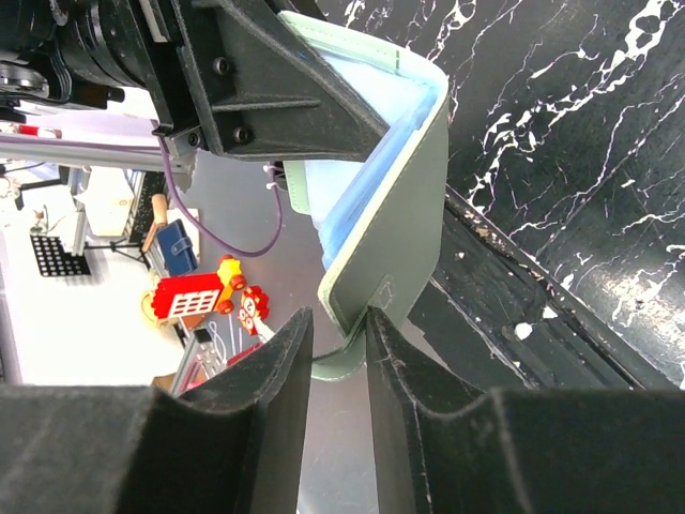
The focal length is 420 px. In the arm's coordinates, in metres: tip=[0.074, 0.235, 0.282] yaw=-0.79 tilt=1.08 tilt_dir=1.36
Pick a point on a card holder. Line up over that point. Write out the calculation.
Card holder: pixel (381, 225)
Spot straight below the gripper: (582, 277)
Error right in the picture ≈ 0.021 m, ignoring height (the point only appears left of the landing spot because of the viewpoint)
Error up in the picture ≈ 0.031 m
Picture right, in the arm's axes = (cos(yaw), sin(yaw)) = (cos(-0.79), sin(-0.79)) = (0.704, -0.710)
Picture up, in the arm's axes = (-sin(yaw), cos(yaw)) = (0.710, 0.704)
Move = error right × picture right + error up × picture up = 0.021 × (0.704, -0.710) + 0.031 × (0.710, 0.704) = (0.037, 0.007) m
Target = tip + move = (0.074, 0.235) + (0.037, 0.007) = (0.111, 0.242) m
Length of the move = √(0.037² + 0.007²) = 0.038 m
Lined up already (within 0.02 m)? 0.038 ≥ 0.02, so no
